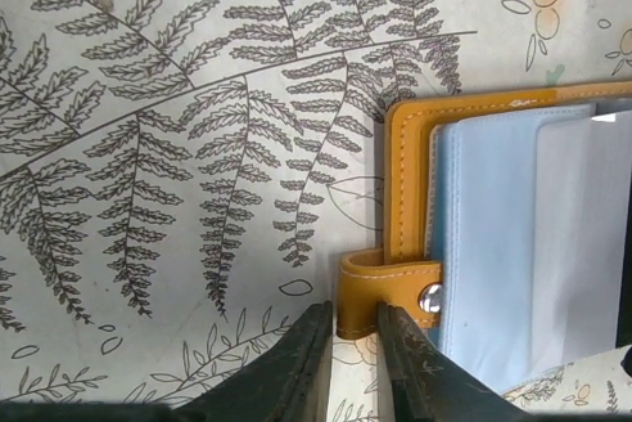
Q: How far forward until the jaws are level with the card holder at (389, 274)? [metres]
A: 0.007 m
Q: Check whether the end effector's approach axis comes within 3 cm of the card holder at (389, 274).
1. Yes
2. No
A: 1
